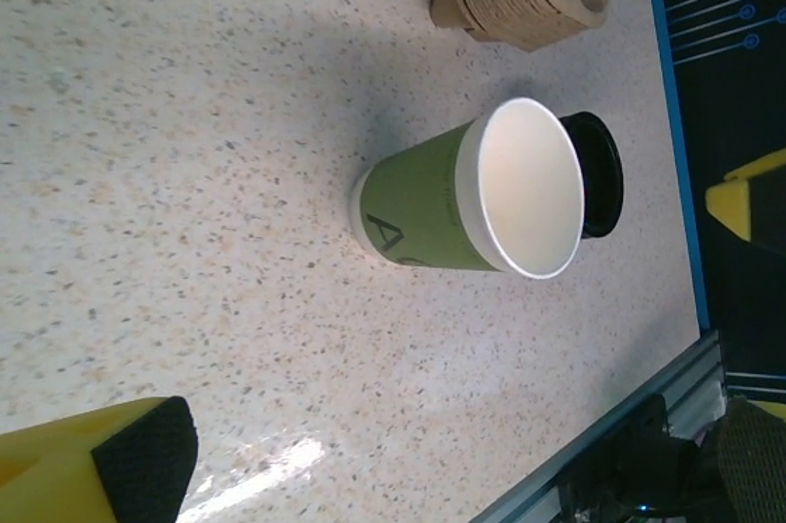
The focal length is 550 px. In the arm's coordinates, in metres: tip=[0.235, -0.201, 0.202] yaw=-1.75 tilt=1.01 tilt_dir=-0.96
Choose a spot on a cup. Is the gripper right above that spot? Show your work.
Cup: at (482, 194)
Spot straight below the gripper: (108, 365)
Error right in the picture ≈ 0.101 m
Error up in the picture ≈ 0.071 m
Picture right, in the arm's axes = (cos(yaw), sin(yaw)) = (cos(-1.75), sin(-1.75)) = (-0.178, -0.984)
Picture up, in the arm's axes = (-sin(yaw), cos(yaw)) = (0.984, -0.178)
Move = error right × picture right + error up × picture up = 0.101 × (-0.178, -0.984) + 0.071 × (0.984, -0.178) = (0.052, -0.112) m
Goal = tip + move = (0.235, -0.201) + (0.052, -0.112) = (0.287, -0.313) m
Length of the move = √(0.052² + (-0.112)²) = 0.123 m
Lined up (within 0.02 m)? 0.123 ≥ 0.02, so no
